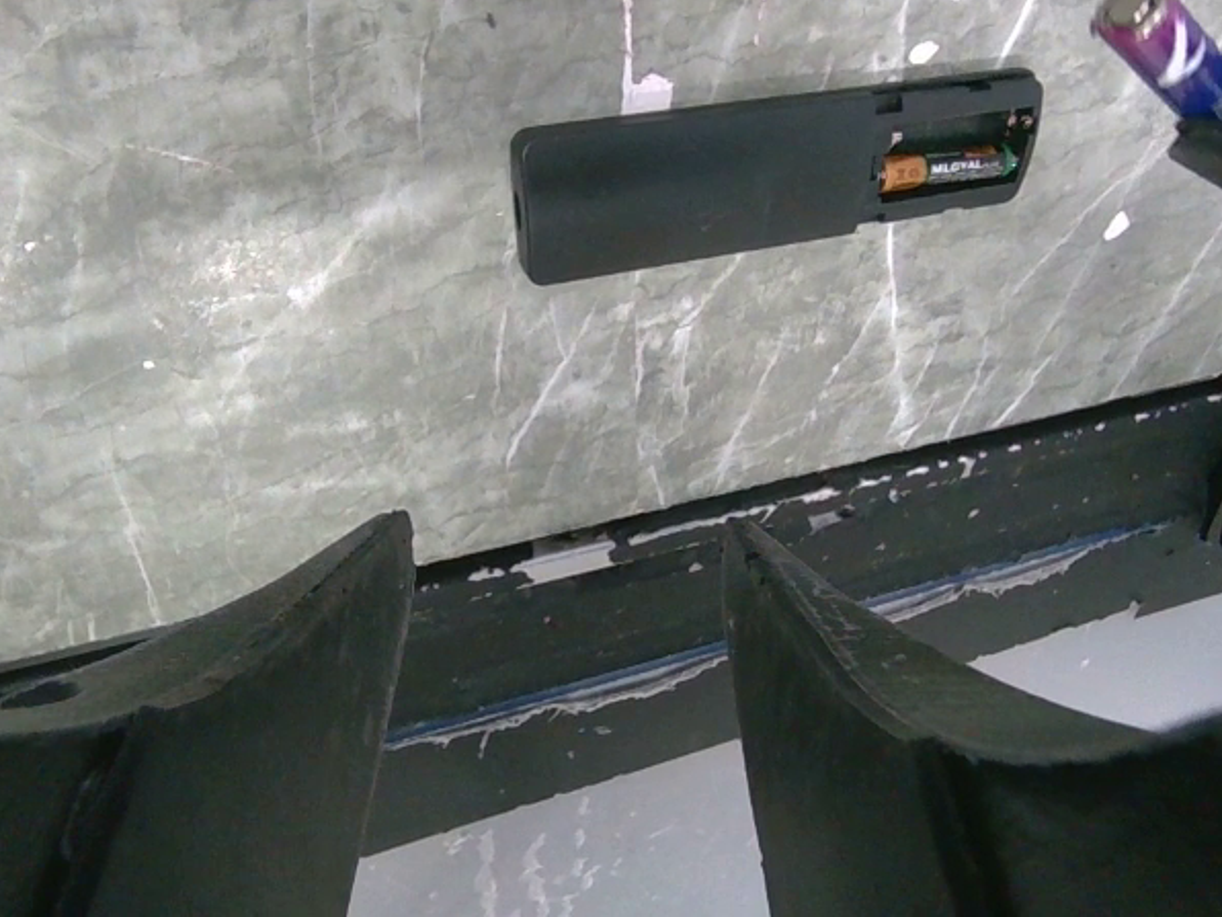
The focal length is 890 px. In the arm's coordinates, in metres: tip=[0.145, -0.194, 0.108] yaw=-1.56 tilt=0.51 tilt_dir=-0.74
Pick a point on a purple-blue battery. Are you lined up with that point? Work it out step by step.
Purple-blue battery: pixel (1143, 23)
Spot straight below the gripper: (441, 316)
Gap right in the image ≈ 0.091 m
Gap up in the image ≈ 0.077 m
Image right, in the arm's axes = (cos(yaw), sin(yaw)) = (cos(-1.56), sin(-1.56)) = (0.011, -1.000)
Image up, in the arm's axes = (-sin(yaw), cos(yaw)) = (1.000, 0.011)
Move = gap right · image right + gap up · image up = 0.091 · (0.011, -1.000) + 0.077 · (1.000, 0.011) = (0.078, -0.090) m
Target = tip + move = (0.145, -0.194) + (0.078, -0.090) = (0.223, -0.284) m
Distance to move = √(0.078² + (-0.090)²) = 0.119 m
Lined up (within 0.02 m)? 0.119 ≥ 0.02, so no
